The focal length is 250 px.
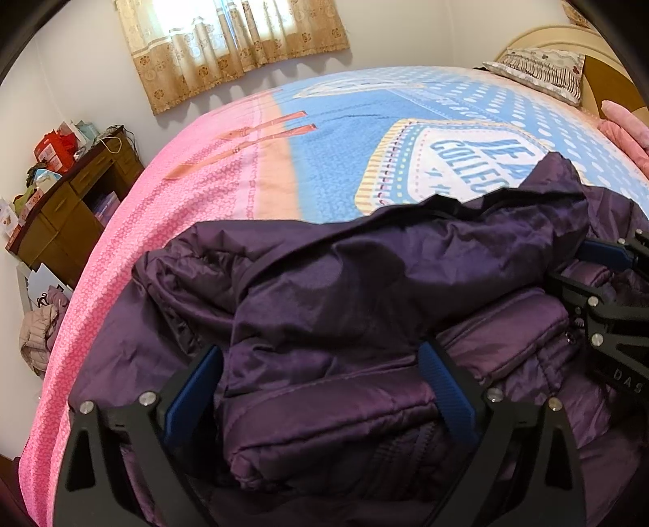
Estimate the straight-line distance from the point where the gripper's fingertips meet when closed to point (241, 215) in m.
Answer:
0.152

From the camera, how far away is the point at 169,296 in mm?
128

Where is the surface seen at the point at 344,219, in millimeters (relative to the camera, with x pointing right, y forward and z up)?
(21, 196, 46)

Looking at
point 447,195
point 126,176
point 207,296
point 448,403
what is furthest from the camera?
point 126,176

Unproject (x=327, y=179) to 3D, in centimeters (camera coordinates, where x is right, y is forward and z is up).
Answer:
(0.9, 23.9, 9.9)

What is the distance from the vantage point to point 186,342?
0.126 meters

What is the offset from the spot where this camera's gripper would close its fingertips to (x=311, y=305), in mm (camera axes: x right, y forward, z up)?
(-3, -24, 23)

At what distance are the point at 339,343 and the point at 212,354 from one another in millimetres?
57

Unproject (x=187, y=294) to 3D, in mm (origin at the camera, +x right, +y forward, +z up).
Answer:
(-78, 134, -10)

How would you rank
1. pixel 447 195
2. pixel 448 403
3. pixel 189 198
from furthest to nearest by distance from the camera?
pixel 189 198 > pixel 447 195 > pixel 448 403

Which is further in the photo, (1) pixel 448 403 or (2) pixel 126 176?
(2) pixel 126 176

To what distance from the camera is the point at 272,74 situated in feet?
4.342

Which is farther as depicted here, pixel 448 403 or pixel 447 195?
pixel 447 195

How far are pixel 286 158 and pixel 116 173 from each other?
180.2 centimetres

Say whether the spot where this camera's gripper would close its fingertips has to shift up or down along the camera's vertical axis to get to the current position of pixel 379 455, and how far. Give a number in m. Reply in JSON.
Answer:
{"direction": "down", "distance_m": 0.032}

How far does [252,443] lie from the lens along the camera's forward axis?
7.0 cm

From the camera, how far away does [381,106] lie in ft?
1.245

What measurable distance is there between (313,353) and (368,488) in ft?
0.214

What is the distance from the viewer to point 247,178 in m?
0.274

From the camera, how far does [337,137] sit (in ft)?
1.005

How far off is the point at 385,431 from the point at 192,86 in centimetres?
201.0

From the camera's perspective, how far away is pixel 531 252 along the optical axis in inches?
4.09

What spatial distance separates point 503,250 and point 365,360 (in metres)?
0.099

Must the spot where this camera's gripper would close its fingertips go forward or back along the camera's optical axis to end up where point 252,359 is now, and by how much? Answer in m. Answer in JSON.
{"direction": "back", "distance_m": 0.029}

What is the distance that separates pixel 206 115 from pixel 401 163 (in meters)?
0.921

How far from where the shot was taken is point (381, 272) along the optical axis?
111 millimetres

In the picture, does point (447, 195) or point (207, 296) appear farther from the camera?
point (447, 195)
